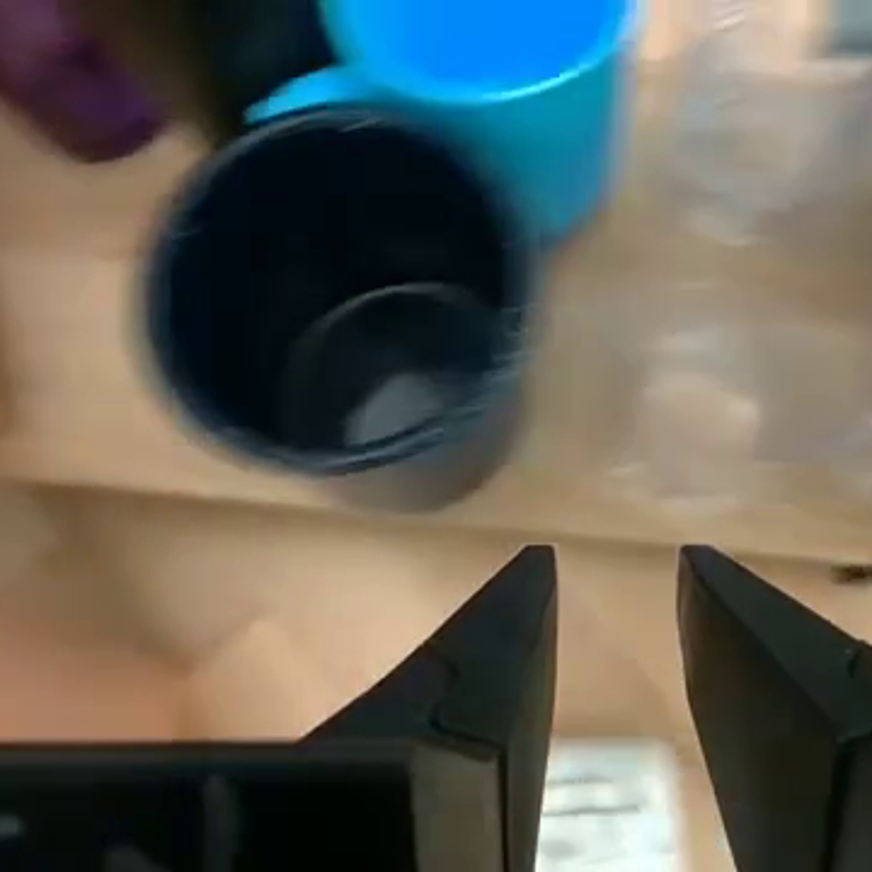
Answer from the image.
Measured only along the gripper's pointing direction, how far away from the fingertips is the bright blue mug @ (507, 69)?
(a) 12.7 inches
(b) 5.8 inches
b
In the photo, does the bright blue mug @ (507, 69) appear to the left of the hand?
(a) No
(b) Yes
b
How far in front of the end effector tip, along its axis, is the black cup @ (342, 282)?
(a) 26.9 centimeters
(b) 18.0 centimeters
b
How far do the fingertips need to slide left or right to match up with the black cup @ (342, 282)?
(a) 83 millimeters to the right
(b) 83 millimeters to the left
b
